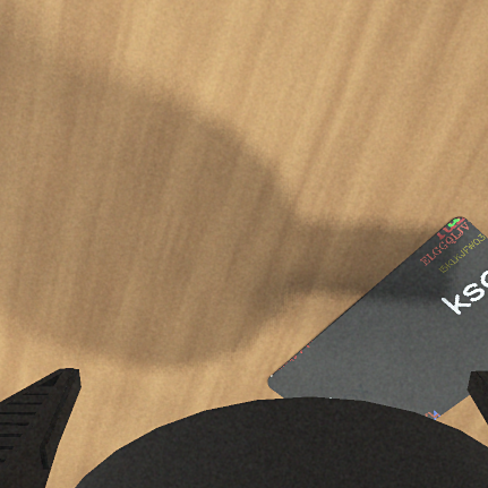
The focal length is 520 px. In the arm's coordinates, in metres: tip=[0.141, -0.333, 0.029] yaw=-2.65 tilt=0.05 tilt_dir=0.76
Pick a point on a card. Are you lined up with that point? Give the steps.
Card: pixel (425, 328)
Where the gripper would land: (271, 297)
Offset right in the image: about 0.050 m
Offset up in the image: about -0.010 m
Image right, in the arm's axes = (cos(yaw), sin(yaw)) = (cos(-2.65), sin(-2.65)) = (-0.882, -0.472)
Image up, in the arm's axes = (-sin(yaw), cos(yaw)) = (0.472, -0.882)
Move = offset right * image right + offset up * image up = 0.050 * (-0.882, -0.472) + (-0.010) * (0.472, -0.882) = (-0.049, -0.015) m
Goal = tip + move = (0.141, -0.333) + (-0.049, -0.015) = (0.092, -0.348) m
Distance to move = sqrt((-0.049)^2 + (-0.015)^2) = 0.051 m
Lined up (within 0.02 m)? 0.051 >= 0.02, so no
